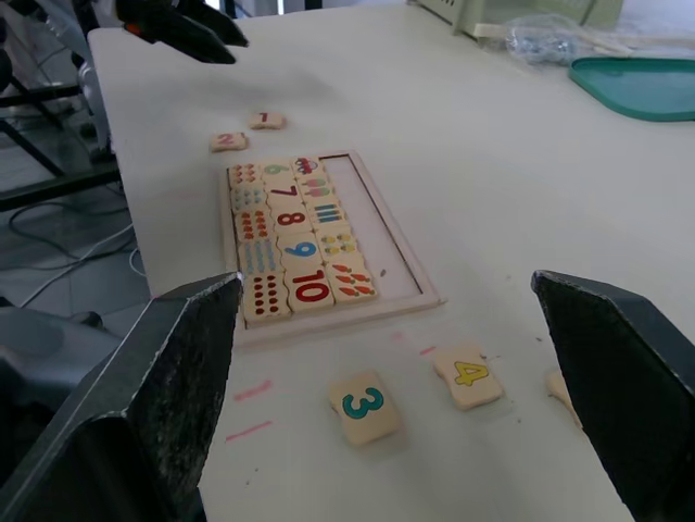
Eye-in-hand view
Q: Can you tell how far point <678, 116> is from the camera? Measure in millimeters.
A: It's 462 millimeters away.
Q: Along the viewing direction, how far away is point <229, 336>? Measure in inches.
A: Close to 3.7 inches.
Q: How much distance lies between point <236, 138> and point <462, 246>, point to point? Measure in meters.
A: Just about 0.244 meters.
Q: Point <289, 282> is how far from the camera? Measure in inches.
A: The depth is 10.9 inches.
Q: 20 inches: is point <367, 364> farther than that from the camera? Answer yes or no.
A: no
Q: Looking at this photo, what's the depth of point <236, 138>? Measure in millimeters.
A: Somewhere near 415 millimeters.
